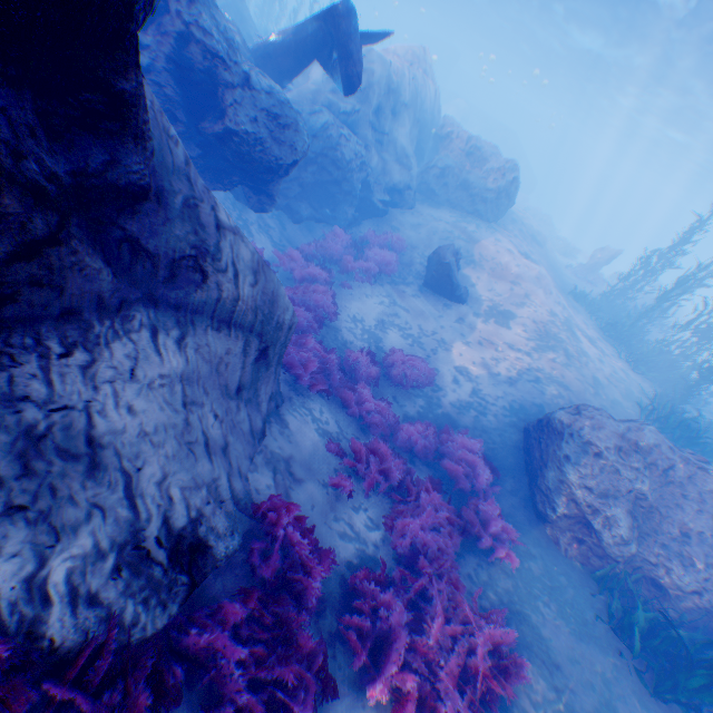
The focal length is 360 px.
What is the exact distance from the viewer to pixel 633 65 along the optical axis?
26.5 m

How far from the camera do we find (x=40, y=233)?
92.9 inches

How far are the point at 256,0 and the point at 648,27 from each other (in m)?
27.8

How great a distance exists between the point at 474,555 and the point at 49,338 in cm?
679

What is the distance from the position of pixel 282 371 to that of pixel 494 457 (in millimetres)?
5599

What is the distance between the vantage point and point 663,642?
19.6 ft

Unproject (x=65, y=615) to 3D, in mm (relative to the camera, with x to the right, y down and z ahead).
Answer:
(-1949, 1733, 2385)

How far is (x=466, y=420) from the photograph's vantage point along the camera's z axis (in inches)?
383

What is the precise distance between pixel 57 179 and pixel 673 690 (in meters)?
10.0

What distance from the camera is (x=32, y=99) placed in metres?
2.24

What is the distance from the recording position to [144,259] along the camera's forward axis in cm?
350

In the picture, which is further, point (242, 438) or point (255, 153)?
point (255, 153)

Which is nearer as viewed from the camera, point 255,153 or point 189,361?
point 189,361

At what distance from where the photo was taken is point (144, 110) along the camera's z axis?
2.68 m

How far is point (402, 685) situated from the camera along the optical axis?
389 cm

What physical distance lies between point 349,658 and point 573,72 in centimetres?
5044

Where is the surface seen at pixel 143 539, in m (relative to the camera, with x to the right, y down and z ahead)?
(-1.73, 1.48, 2.89)

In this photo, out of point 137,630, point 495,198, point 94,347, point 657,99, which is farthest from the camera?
point 657,99

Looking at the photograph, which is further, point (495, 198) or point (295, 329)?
point (495, 198)

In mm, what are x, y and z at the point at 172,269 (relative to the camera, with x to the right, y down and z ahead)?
(-1932, -917, 3736)

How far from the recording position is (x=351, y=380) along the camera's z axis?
30.3 ft

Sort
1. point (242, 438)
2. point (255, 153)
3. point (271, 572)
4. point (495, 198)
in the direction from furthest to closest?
point (495, 198) → point (255, 153) → point (242, 438) → point (271, 572)

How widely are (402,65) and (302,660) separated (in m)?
20.2
